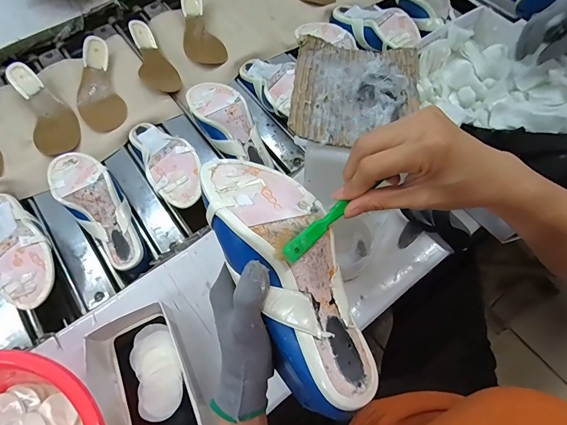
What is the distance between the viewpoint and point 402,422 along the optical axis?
1.233ft

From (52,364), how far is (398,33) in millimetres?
787

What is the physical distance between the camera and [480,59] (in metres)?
0.609

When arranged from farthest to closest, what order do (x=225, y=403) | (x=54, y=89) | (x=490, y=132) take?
(x=54, y=89) > (x=490, y=132) > (x=225, y=403)

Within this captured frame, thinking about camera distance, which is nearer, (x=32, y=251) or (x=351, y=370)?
(x=351, y=370)

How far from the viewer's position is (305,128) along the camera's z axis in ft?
1.320

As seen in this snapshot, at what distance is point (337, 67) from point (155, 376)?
18.20 inches

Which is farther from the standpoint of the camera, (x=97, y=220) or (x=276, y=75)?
(x=276, y=75)

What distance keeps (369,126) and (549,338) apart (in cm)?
122.4

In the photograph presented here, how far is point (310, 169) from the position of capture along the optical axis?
1.462 feet

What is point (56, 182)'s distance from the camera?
1.821 ft

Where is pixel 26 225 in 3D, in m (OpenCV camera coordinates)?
(-0.394, 0.020, 0.521)

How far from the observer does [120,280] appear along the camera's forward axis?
1.810 feet

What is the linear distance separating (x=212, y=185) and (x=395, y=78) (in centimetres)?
27.8

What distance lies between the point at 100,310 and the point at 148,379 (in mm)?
132

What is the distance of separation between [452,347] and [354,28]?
0.675 metres

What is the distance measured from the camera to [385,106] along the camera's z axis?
16.09 inches

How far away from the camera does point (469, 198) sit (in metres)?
0.245

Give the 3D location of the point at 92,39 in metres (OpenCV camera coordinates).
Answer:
(-0.405, -0.366, 0.722)

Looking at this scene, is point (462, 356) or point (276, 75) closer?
point (462, 356)

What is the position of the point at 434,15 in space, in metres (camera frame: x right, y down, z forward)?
(0.335, -0.437, 0.756)

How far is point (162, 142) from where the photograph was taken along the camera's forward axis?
602 mm

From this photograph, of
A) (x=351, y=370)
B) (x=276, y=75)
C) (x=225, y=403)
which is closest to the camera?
(x=351, y=370)
